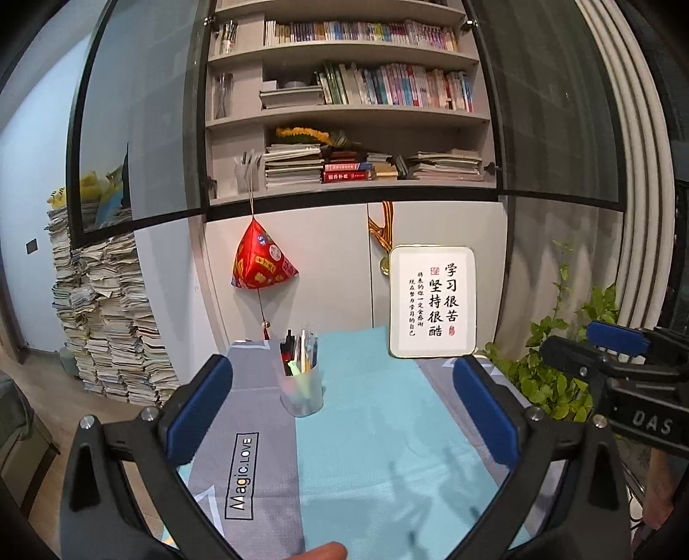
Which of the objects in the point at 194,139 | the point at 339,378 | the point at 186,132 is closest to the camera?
the point at 339,378

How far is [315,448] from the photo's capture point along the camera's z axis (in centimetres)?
33.7

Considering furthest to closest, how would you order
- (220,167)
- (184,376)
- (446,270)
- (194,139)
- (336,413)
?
1. (184,376)
2. (220,167)
3. (194,139)
4. (446,270)
5. (336,413)

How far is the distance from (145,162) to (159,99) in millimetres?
207

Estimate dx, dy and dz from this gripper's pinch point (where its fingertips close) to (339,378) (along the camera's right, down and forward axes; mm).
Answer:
(-12, 156, 367)

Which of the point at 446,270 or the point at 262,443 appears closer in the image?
the point at 262,443

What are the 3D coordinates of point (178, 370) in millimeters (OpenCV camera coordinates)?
(-644, 340, 821)

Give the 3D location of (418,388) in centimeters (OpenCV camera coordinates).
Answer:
(13.4, 19.8, 44.7)

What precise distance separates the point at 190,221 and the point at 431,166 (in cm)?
84.7

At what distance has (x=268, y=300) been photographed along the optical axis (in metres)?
0.838

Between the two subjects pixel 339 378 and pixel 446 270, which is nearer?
pixel 339 378

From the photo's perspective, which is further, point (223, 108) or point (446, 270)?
point (223, 108)

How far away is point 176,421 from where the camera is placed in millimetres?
63

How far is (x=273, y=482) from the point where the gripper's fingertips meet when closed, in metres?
0.294

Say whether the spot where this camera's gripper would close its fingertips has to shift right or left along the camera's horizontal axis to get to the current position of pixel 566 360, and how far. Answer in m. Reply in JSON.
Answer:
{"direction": "right", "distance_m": 0.127}

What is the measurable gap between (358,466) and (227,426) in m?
0.229

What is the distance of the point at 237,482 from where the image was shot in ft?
0.866

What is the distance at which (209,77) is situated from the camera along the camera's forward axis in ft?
1.997

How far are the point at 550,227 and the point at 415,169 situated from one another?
1.774 ft

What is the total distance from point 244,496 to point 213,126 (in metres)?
0.948

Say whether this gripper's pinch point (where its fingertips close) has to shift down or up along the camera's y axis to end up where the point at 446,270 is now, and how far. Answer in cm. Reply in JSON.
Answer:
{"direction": "up", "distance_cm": 5.8}

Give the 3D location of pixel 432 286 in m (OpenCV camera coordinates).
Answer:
(0.184, 0.010, 0.546)

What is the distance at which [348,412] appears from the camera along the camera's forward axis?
0.408 meters

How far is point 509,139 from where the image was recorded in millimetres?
723

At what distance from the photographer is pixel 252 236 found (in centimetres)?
70.2

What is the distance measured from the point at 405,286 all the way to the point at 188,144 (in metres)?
0.740

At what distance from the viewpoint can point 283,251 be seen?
0.794m
